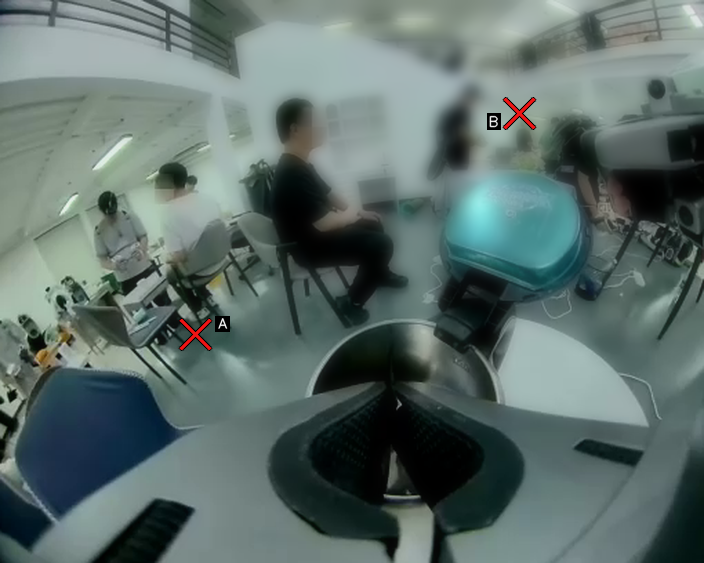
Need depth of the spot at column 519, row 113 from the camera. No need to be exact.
309 centimeters
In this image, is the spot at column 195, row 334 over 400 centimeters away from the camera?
nope
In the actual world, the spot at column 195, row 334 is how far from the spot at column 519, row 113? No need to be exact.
684 centimeters
